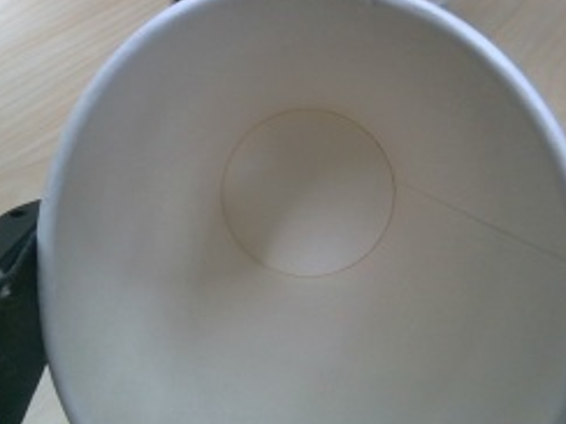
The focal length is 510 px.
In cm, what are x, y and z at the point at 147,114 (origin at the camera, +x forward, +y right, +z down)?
(8.0, -2.2, -1.6)

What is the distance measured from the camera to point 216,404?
9.1 cm

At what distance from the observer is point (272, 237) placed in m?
0.126

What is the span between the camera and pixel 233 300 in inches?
4.38

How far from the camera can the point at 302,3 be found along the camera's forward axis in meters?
0.072

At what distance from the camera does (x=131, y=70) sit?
7.0 cm

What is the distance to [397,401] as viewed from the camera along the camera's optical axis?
0.302 feet

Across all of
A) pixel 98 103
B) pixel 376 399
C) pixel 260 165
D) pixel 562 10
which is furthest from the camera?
pixel 562 10

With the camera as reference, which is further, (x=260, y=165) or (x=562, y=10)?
(x=562, y=10)

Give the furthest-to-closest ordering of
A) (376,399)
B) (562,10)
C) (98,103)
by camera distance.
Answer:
(562,10) → (376,399) → (98,103)

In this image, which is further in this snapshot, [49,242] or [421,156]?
[421,156]

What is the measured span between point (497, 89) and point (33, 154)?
225mm

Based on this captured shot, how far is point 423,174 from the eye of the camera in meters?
0.101

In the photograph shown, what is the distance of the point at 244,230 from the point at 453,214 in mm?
50

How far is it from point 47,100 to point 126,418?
0.219m

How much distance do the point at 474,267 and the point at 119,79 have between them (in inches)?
2.63

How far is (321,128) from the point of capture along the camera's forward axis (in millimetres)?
113

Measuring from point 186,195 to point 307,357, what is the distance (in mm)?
41

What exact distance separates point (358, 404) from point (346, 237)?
1.65 inches

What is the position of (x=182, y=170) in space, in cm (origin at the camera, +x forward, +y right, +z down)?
(9.7, -2.0, -0.8)

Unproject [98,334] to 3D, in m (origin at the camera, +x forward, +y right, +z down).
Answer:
(0.081, -0.030, 0.020)

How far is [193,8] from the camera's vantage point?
0.221 ft

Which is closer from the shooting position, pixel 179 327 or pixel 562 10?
pixel 179 327
